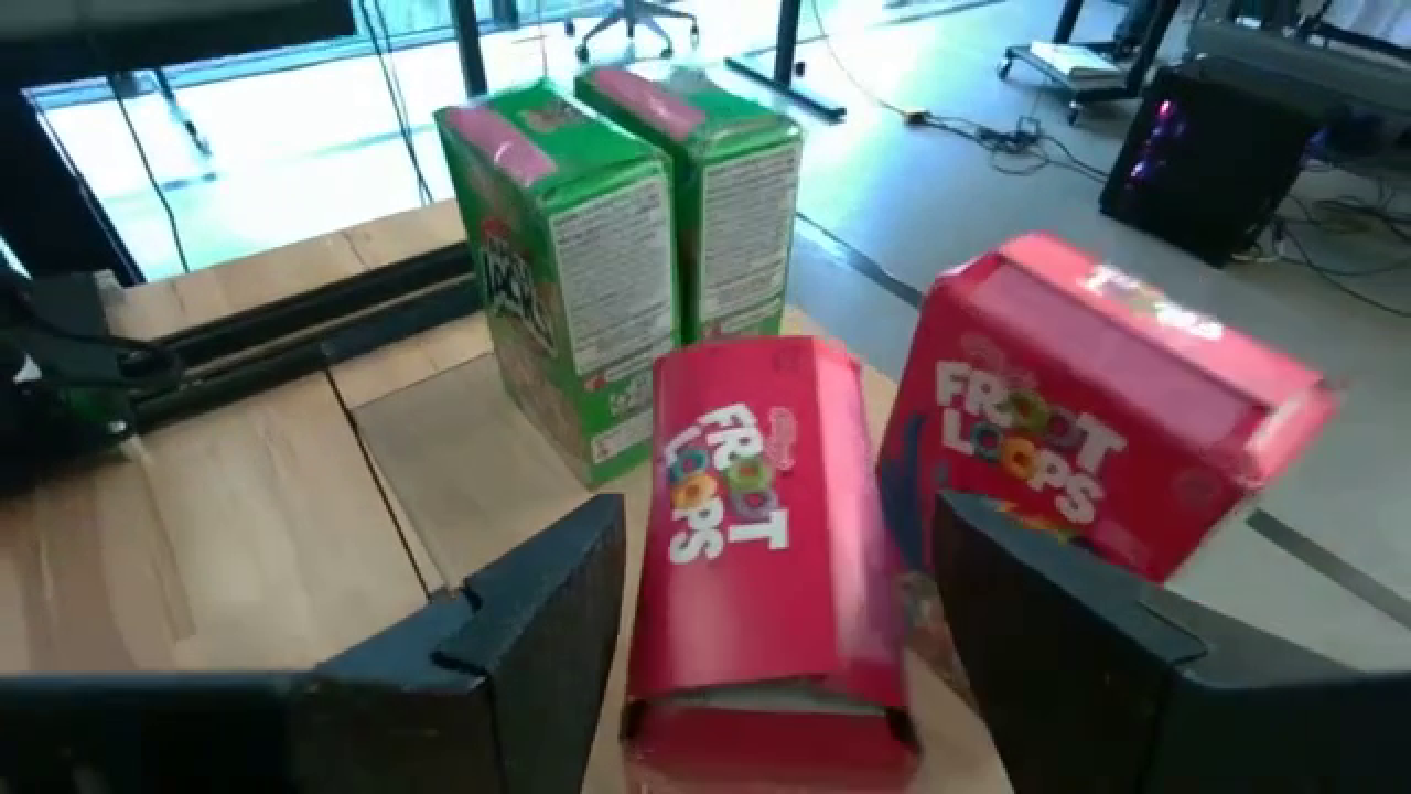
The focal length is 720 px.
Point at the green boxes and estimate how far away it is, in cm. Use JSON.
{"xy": [618, 263], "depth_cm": 20.6}
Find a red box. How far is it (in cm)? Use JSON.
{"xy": [759, 530], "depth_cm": 10.0}
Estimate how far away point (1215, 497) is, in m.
0.128
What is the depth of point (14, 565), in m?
0.394
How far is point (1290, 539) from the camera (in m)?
1.499
